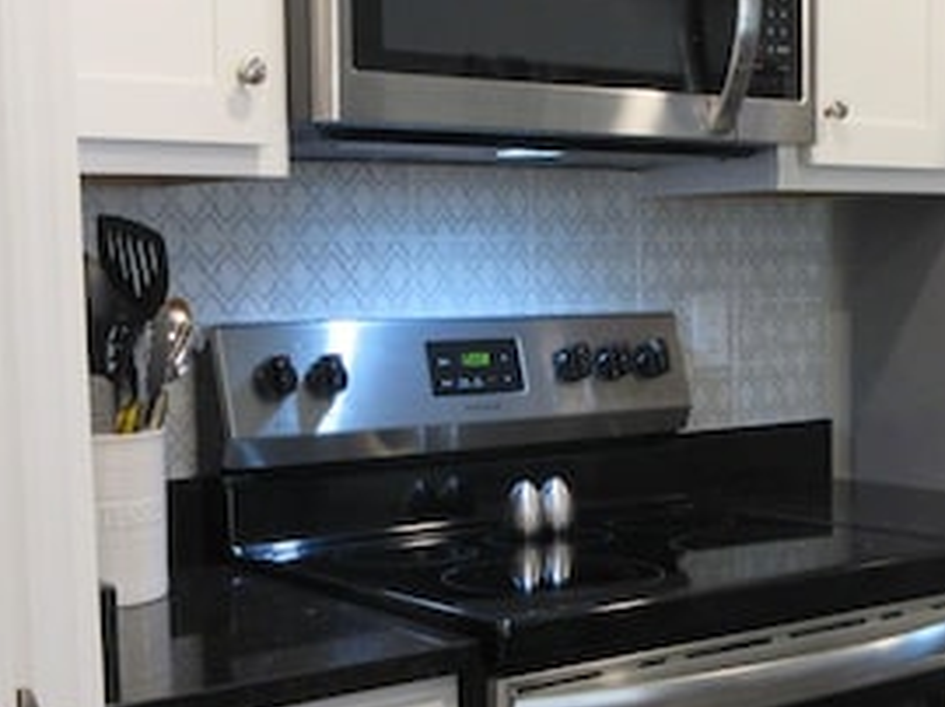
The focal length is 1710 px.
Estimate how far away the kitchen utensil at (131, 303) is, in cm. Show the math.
Edges: (123, 215), (122, 395)
True size ~ 20.8 cm
Size in pixels = sqrt((123 - 122)**2 + (395 - 215)**2) = 180 px
Depth = focal length * true size / size in pixels = 1710 * 20.8 / 180 = 197.6 cm
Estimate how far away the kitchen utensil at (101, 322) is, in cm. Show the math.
Edges: (97, 254), (101, 375)
True size ~ 13.9 cm
Size in pixels = sqrt((101 - 97)**2 + (375 - 254)**2) = 121 px
Depth = focal length * true size / size in pixels = 1710 * 13.9 / 121 = 196.4 cm
